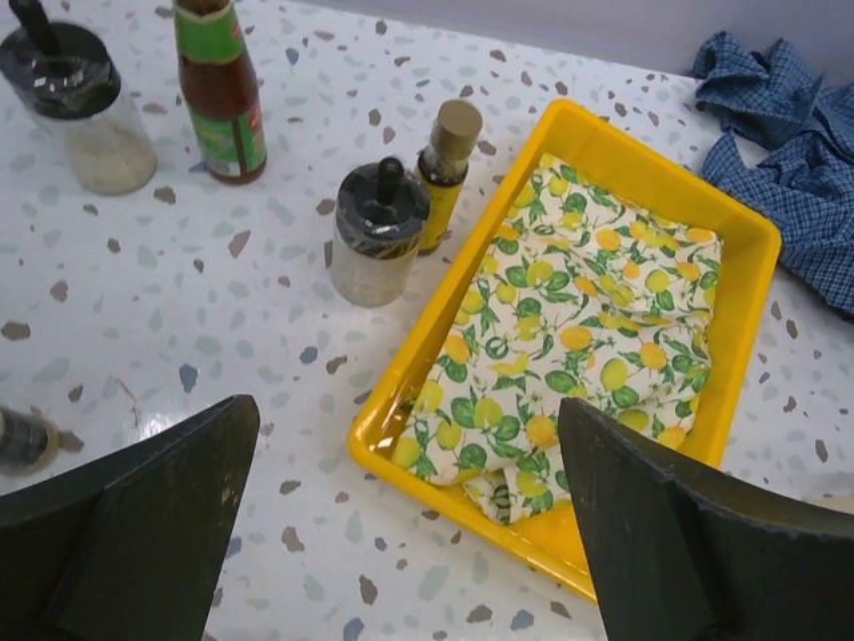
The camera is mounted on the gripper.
(1) Is the slim amber bottle near (443,160) on the left or right of the gripper as seen in the photo?
Solution: Right
(2) Is the tan cap on the left or right of the gripper as seen in the photo?
Solution: Right
(3) How far must you still advance to be level with the slim amber bottle near (443,160)? Answer in m.
Solution: 0.231 m
(4) If I'm looking through this camera, how far away is the tan cap? Answer in m.
Solution: 0.324 m
